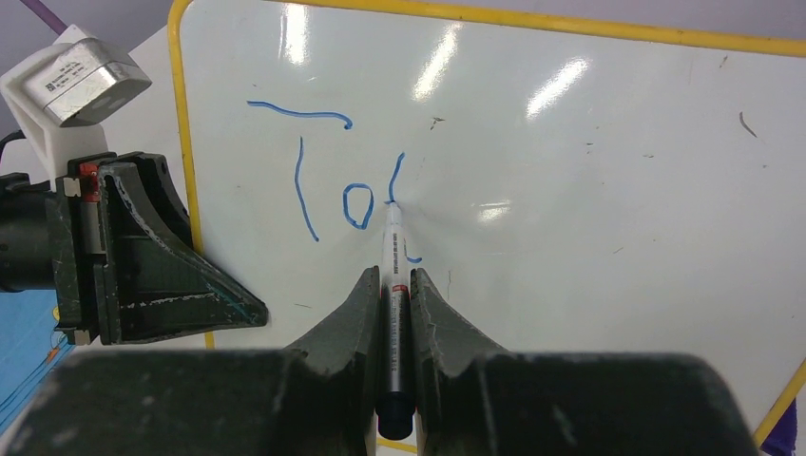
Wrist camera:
Operator: What's the forward offset of the whiteboard at (619, 190) from the fingertips along the tool axis (cm)? A rough figure will do. Format: JSON
Robot: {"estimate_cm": 7}
Operator: What about the pen at (392, 314), within 8 cm of the jaw tips? Format: JSON
Robot: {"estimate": true}
Operator: Camera view: the whiteboard at (619, 190) left or right of the gripper? Format: JSON
Robot: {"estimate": "right"}
